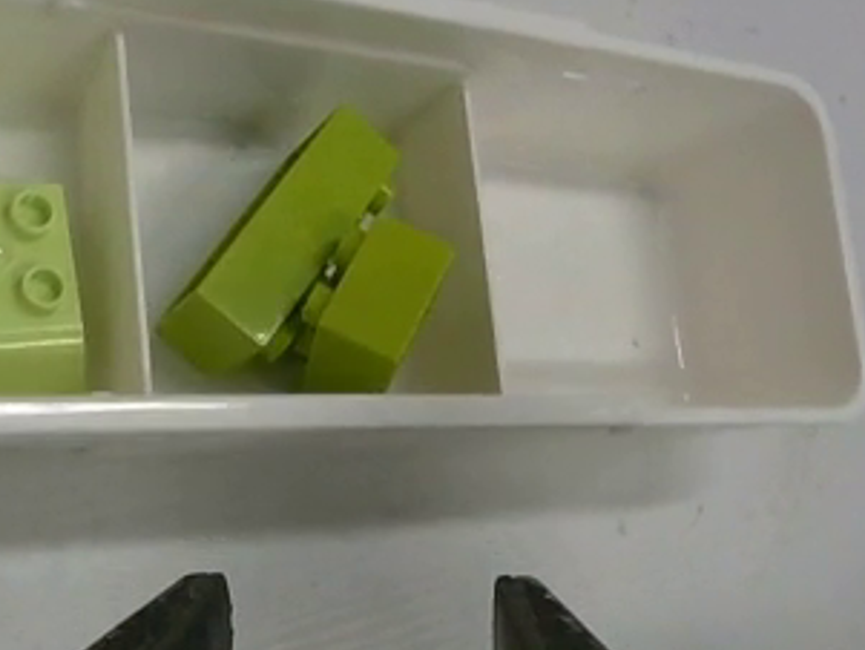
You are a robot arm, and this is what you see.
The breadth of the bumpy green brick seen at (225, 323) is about 0.8 inches.
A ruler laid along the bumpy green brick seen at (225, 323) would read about 2.7 inches.
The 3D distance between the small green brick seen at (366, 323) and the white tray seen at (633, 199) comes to 5.8 inches.
